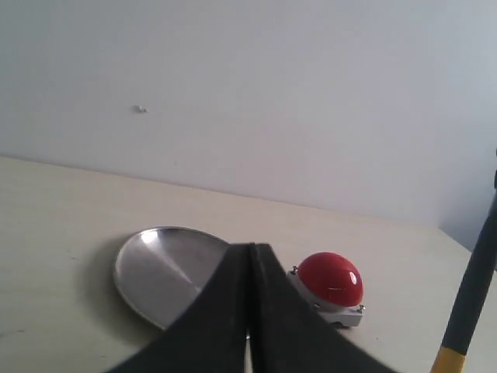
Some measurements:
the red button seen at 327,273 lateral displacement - 10.2 centimetres right
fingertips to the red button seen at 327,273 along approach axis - 31.7 centimetres
